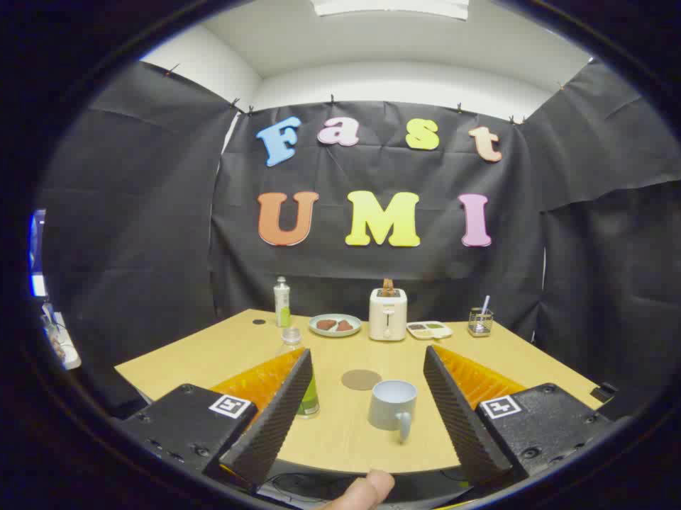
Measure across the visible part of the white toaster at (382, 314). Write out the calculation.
True span ≈ 12.5 cm
Endpoints: (369, 314), (406, 314)
Span in pixels = 406 − 369 = 37 px
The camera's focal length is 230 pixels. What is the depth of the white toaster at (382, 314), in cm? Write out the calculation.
Distance from the camera = focal length × true span ÷ span in pixels = 230 × 12.5 ÷ 37 = 77.7 cm
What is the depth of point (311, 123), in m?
1.080
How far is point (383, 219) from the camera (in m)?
1.088
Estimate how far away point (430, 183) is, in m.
1.083
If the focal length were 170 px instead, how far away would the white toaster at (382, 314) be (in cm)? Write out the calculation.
Distance from the camera = focal length × true span ÷ span in pixels = 170 × 12.5 ÷ 37 = 57.4 cm
